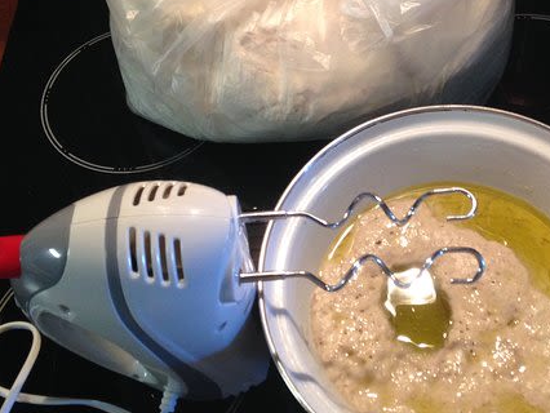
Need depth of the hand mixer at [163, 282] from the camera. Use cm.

~64.8 cm.

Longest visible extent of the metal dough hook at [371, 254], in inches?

~6.3 in.

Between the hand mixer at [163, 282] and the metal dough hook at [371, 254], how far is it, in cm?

~16.0 cm.

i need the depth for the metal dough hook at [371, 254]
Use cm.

~74.2 cm.

